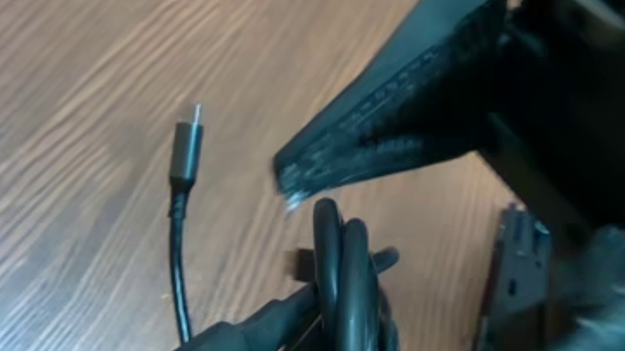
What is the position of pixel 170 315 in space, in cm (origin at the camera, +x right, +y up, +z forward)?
(-9.3, -9.3, 37.7)

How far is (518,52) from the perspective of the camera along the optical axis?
0.162m

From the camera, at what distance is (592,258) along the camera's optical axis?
0.153 m

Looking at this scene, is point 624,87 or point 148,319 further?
point 148,319

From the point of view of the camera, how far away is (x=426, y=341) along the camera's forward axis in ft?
1.391

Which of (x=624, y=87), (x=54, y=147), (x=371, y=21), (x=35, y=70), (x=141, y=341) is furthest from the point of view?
(x=371, y=21)

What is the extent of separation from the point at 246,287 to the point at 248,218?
0.184 feet

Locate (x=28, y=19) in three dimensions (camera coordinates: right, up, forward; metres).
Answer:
(-0.224, 0.123, 0.469)

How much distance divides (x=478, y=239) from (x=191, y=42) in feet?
1.012

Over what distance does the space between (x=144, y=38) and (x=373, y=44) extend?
0.225 m

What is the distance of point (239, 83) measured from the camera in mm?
501

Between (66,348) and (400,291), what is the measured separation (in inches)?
9.38

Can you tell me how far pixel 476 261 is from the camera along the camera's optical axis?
0.479 m

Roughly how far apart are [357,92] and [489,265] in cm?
38.1

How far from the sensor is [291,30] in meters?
0.558

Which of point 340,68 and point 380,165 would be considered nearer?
point 380,165

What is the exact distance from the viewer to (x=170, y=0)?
0.528 metres

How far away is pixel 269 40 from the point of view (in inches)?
21.27

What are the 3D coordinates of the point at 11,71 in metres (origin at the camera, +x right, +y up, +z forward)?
(-0.222, 0.076, 0.438)

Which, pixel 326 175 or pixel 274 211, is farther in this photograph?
pixel 274 211

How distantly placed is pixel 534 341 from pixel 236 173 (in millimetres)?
253

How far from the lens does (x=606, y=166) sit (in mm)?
144

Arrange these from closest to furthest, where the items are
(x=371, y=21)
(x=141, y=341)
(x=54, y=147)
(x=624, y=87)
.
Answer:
(x=624, y=87) < (x=141, y=341) < (x=54, y=147) < (x=371, y=21)
